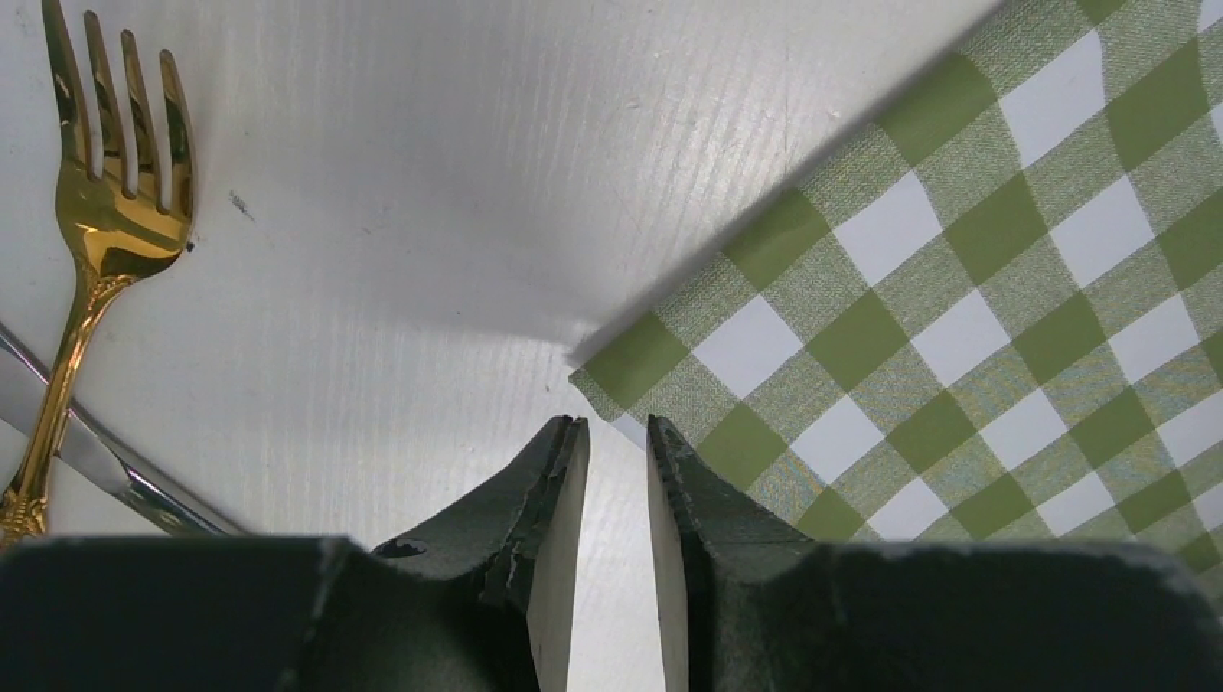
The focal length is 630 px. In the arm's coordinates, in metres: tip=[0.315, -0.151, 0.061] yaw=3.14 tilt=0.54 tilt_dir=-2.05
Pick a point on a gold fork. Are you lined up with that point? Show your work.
Gold fork: pixel (124, 231)
Going straight down, the gripper lands at: (584, 343)
Error right in the image: about -0.112 m
Error up in the image: about 0.042 m
Image right, in the arm's axes = (cos(yaw), sin(yaw)) = (cos(3.14), sin(3.14)) = (-1.000, 0.002)
Image up, in the arm's axes = (-sin(yaw), cos(yaw)) = (-0.002, -1.000)
Move = error right * image right + error up * image up = -0.112 * (-1.000, 0.002) + 0.042 * (-0.002, -1.000) = (0.112, -0.042) m
Target = tip + move = (0.315, -0.151) + (0.112, -0.042) = (0.427, -0.193) m
Length of the move = sqrt(0.112^2 + (-0.042)^2) = 0.120 m
Lined up (within 0.02 m)? 0.120 >= 0.02, so no
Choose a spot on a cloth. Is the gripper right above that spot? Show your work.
Cloth: pixel (932, 361)
Going straight down, the gripper lands at: (584, 343)
Error right in the image: about 0.116 m
Error up in the image: about -0.015 m
Image right, in the arm's axes = (cos(yaw), sin(yaw)) = (cos(3.14), sin(3.14)) = (-1.000, 0.002)
Image up, in the arm's axes = (-sin(yaw), cos(yaw)) = (-0.002, -1.000)
Move = error right * image right + error up * image up = 0.116 * (-1.000, 0.002) + (-0.015) * (-0.002, -1.000) = (-0.116, 0.015) m
Target = tip + move = (0.315, -0.151) + (-0.116, 0.015) = (0.199, -0.136) m
Length of the move = sqrt((-0.116)^2 + 0.015^2) = 0.117 m
Lined up (within 0.02 m)? 0.117 >= 0.02, so no
